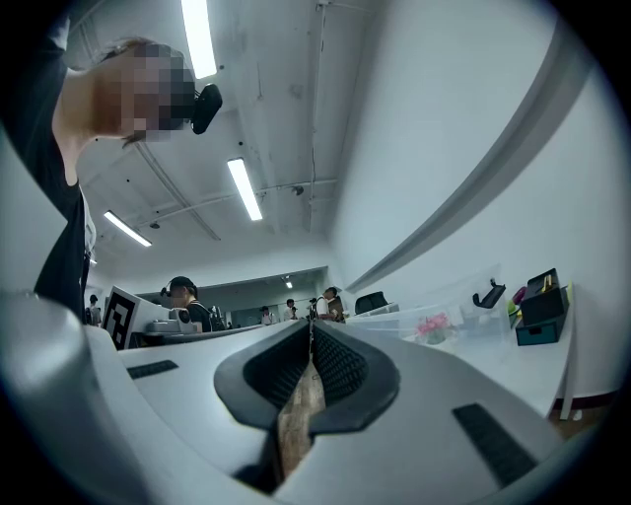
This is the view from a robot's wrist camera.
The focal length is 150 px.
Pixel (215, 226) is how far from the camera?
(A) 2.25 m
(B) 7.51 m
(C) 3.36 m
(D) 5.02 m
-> (C) 3.36 m
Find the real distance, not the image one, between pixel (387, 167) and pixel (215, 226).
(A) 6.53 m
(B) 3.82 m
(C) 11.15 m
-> (B) 3.82 m
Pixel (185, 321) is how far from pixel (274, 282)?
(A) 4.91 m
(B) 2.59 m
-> (A) 4.91 m
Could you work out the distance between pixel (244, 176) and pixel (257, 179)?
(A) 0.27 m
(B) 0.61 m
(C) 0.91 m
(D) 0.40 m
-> (B) 0.61 m
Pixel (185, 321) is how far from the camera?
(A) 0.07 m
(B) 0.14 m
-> (B) 0.14 m
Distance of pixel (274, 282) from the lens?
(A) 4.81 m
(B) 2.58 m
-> (A) 4.81 m
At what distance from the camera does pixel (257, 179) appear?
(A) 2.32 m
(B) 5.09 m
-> (A) 2.32 m
